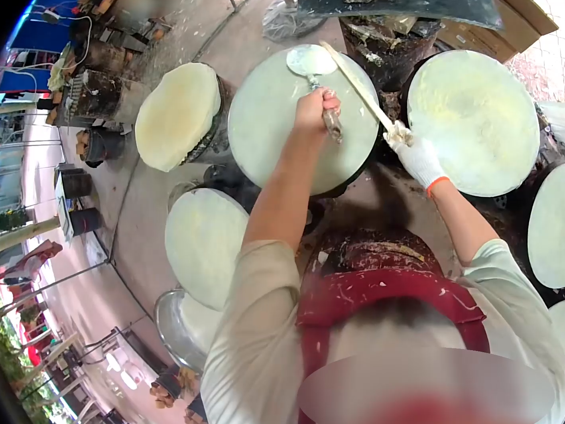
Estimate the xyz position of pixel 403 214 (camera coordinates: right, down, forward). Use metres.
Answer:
(0.643, 0.008, 1.204)

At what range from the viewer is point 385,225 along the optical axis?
4.060 ft

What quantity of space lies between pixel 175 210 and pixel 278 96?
17.60 inches

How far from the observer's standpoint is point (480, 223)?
1.047ft

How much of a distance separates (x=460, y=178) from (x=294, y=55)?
1.647 ft

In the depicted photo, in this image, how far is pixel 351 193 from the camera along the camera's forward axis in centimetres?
127.2

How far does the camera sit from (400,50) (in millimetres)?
593

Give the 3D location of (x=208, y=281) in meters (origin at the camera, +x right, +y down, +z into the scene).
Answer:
(-0.231, 0.205, 0.707)

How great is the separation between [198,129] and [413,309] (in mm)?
684

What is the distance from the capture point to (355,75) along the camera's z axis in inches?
19.08

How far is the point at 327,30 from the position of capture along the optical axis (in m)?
1.20

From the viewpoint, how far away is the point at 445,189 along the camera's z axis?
14.18 inches

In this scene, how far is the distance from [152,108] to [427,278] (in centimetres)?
92.9

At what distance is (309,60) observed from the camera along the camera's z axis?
512 millimetres

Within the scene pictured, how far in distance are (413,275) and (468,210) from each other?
182 mm

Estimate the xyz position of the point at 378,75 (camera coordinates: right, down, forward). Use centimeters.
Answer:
(36.0, -56.7, 83.6)

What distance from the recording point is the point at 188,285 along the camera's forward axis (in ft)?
2.44

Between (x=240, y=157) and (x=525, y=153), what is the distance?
75.6cm
